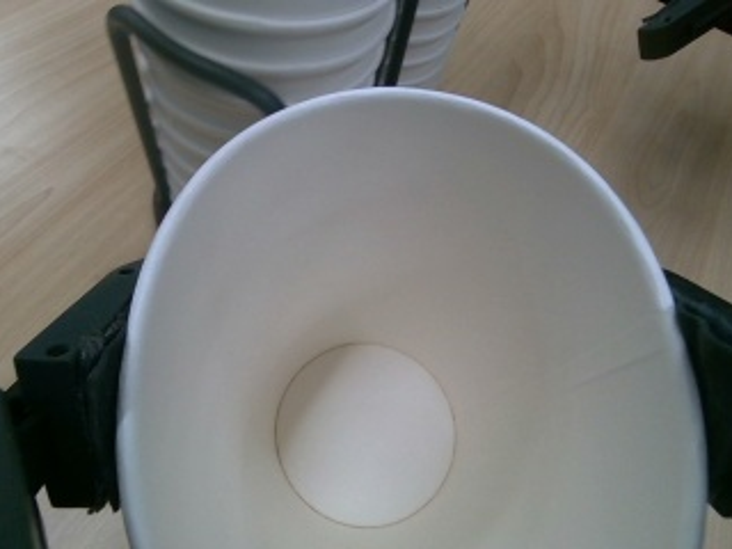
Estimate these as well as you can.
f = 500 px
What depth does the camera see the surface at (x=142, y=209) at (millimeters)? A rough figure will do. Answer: 256
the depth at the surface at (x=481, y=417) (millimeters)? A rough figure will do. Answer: 129
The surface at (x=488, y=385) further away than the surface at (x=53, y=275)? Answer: No.
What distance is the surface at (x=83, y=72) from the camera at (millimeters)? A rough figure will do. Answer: 297
